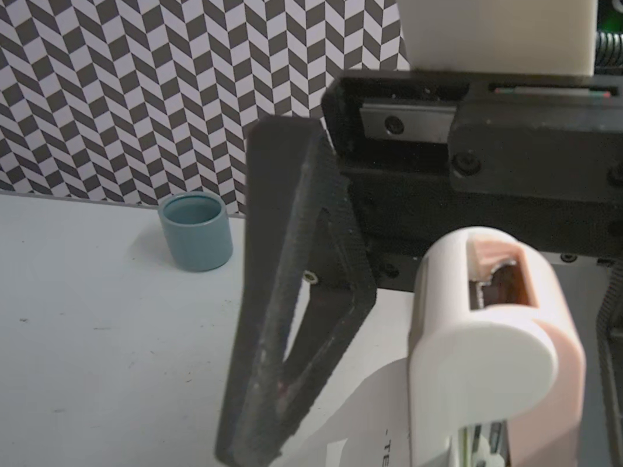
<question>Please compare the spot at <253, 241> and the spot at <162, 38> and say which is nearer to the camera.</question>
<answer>The spot at <253, 241></answer>
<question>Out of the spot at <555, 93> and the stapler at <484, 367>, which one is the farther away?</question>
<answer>The spot at <555, 93></answer>
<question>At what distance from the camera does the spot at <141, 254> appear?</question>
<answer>Roughly 63.2 cm</answer>
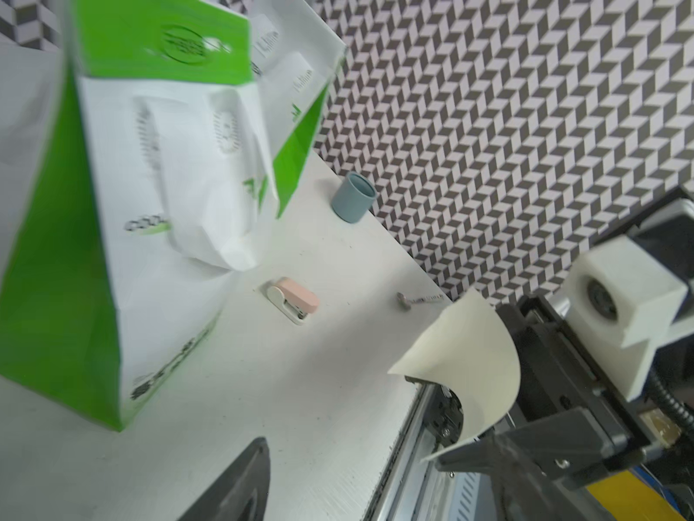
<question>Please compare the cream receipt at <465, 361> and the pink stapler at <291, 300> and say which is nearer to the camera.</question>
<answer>The cream receipt</answer>
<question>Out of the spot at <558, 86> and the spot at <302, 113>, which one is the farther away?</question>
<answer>The spot at <558, 86></answer>
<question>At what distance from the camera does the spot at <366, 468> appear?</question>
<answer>Roughly 32.9 cm</answer>
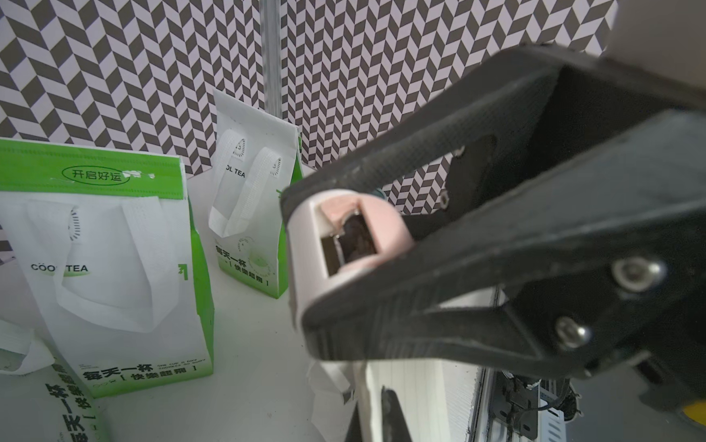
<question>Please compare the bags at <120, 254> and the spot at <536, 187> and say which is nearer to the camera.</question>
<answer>The spot at <536, 187></answer>
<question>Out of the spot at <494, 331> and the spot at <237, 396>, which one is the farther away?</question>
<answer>The spot at <237, 396></answer>
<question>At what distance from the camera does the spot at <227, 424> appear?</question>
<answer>Roughly 31.4 cm</answer>
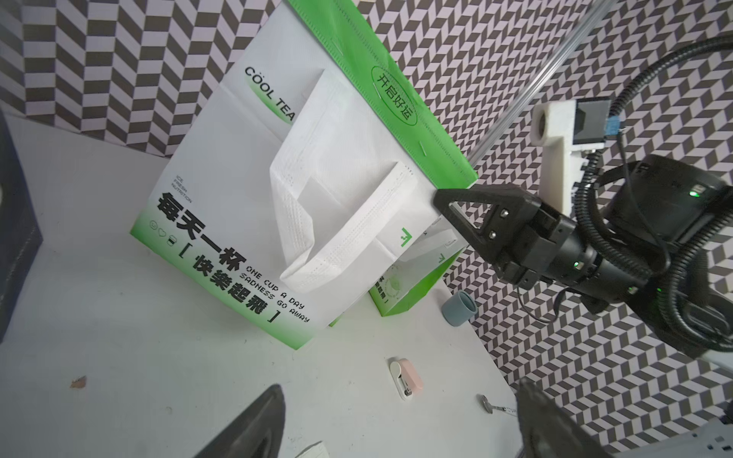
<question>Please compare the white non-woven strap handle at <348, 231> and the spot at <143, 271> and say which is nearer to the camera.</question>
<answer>The white non-woven strap handle at <348, 231></answer>
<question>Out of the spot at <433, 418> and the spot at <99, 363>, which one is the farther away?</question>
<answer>The spot at <433, 418></answer>
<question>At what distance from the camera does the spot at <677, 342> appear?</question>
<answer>Roughly 21.8 cm</answer>
